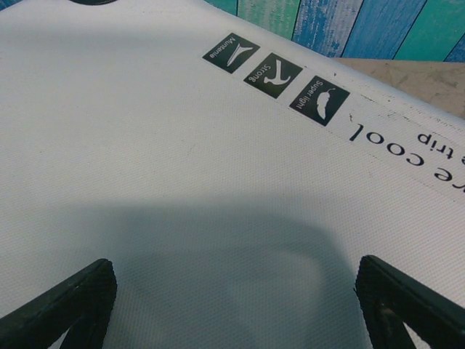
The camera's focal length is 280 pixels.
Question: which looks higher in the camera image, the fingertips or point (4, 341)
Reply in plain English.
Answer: The fingertips are higher in the camera image.

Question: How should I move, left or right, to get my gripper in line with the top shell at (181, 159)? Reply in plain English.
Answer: With the gripper as reference, the top shell at (181, 159) sits to the left.

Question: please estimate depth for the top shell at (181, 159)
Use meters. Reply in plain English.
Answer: The top shell at (181, 159) sits 0.135 m from the camera.

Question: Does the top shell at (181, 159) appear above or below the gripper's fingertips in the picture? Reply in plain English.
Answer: The top shell at (181, 159) appears above the gripper's fingertips in the picture.

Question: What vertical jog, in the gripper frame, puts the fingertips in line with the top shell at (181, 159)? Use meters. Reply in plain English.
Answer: To line the gripper up with the top shell at (181, 159) in its own frame, it must move 0.018 m up.

